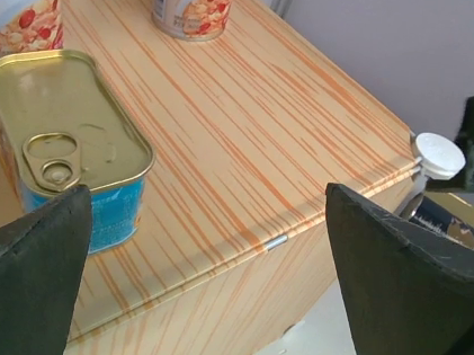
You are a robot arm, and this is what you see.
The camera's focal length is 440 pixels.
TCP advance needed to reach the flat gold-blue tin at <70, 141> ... 4.0 centimeters.
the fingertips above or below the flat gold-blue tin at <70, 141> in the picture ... Below.
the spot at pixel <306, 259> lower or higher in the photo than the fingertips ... Lower.
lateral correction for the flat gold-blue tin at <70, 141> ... Left by 6.0 centimeters.
